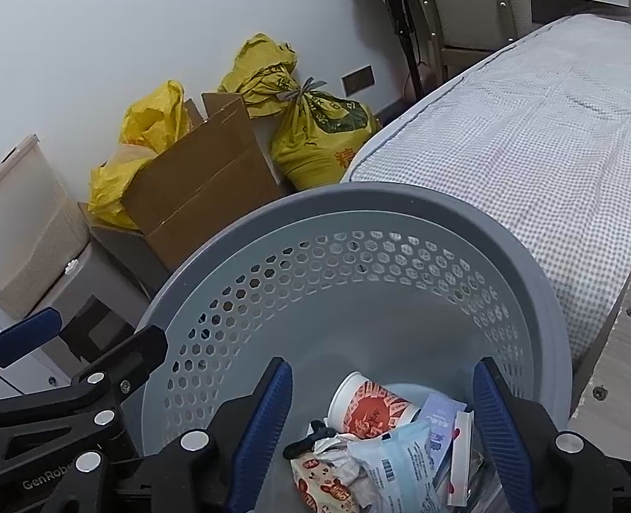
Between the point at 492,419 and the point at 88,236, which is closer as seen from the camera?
the point at 492,419

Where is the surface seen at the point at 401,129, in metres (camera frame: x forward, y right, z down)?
(0.585, 0.134, -0.209)

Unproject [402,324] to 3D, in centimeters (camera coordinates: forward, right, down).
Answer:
(32.5, 7.6, 6.0)

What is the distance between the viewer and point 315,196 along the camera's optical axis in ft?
0.89

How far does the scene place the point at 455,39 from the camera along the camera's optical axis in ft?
3.50

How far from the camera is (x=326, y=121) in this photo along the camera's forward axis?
120.3cm

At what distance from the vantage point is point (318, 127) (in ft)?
3.98

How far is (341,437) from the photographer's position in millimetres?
357

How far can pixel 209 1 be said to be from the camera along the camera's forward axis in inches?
38.65

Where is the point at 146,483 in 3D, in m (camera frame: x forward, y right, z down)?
(0.068, -0.040, 0.048)

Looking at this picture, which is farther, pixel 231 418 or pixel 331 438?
pixel 331 438

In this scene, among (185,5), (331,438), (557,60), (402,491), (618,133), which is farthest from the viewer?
(185,5)

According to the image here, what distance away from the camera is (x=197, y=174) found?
0.90m

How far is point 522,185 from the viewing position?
1.273 ft

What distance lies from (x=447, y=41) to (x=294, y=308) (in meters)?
1.18

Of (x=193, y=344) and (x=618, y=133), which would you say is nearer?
(x=193, y=344)

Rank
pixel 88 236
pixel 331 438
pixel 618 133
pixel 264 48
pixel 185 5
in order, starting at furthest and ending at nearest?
pixel 264 48 > pixel 185 5 > pixel 88 236 > pixel 618 133 > pixel 331 438

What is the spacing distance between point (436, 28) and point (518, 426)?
1.33 meters

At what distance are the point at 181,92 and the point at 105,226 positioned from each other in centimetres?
35.9

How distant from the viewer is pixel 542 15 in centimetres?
96.6

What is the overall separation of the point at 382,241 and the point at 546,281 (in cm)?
13.6

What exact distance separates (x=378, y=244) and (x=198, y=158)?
0.72 metres

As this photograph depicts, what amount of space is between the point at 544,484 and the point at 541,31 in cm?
118.2
